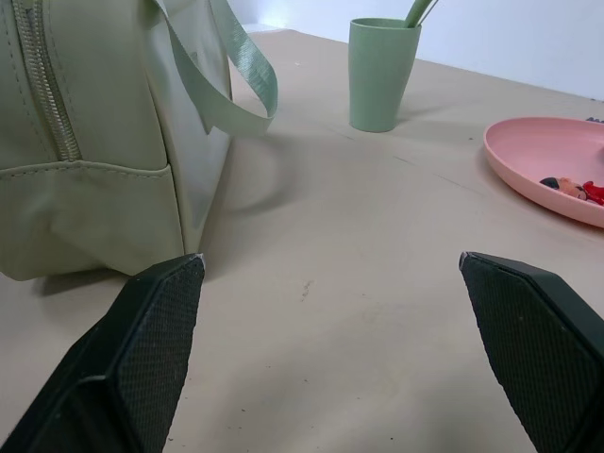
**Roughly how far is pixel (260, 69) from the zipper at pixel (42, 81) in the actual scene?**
183 mm

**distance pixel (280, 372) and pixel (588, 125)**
383 mm

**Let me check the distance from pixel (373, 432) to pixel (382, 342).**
43 mm

